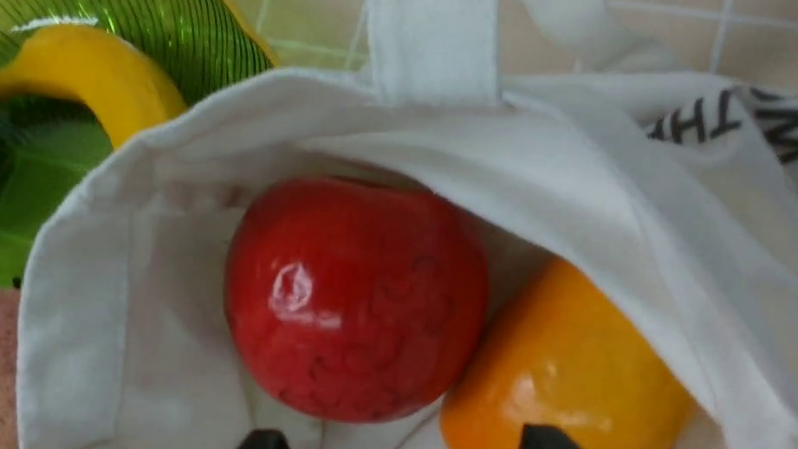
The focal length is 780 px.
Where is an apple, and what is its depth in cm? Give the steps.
Position in the image: (354, 297)
Edge pixels: (225, 281), (484, 322)
Apparent size = √((484 - 225)² + (322 - 281)²) = 262 px
Real size ≈ 7.2 cm
Depth = focal length · real size / apparent size = 780 · 7.2 / 262 = 21.4 cm
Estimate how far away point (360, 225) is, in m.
0.20
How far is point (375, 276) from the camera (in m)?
0.20
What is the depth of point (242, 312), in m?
0.21
